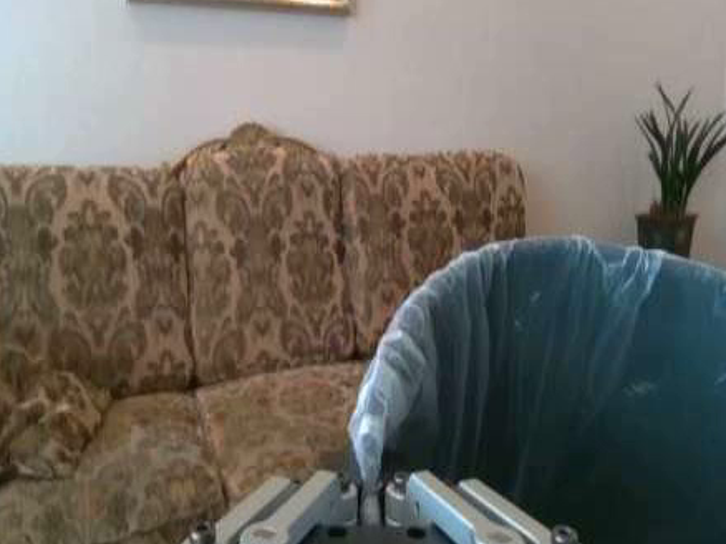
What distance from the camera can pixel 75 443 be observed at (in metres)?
1.17

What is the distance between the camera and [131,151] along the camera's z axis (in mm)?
1837

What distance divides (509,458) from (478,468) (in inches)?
0.75

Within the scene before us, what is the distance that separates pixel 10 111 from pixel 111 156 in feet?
1.03

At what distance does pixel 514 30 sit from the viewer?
241.6 centimetres

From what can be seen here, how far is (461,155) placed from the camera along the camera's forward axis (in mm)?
2065

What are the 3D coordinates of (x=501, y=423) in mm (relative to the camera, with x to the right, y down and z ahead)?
(68, 56, 268)

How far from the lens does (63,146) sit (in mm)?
1750

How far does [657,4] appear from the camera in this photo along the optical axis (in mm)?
2735

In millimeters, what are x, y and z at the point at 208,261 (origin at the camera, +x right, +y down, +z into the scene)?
(-491, -26, 1674)

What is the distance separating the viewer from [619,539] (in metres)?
0.27

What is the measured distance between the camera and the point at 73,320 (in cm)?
148.4

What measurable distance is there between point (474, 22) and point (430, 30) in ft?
0.73

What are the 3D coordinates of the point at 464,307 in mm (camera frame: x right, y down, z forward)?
(47, 12, 252)

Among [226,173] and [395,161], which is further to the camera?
[395,161]

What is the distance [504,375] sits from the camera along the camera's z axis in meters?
0.27

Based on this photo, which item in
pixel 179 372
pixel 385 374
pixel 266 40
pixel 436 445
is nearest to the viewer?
pixel 385 374

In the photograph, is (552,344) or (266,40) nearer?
(552,344)

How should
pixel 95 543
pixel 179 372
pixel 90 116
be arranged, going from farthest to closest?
pixel 90 116 → pixel 179 372 → pixel 95 543

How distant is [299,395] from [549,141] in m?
1.65

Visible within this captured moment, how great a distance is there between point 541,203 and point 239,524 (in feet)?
8.44

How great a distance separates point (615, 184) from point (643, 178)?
0.19 m

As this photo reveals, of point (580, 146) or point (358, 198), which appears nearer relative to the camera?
point (358, 198)
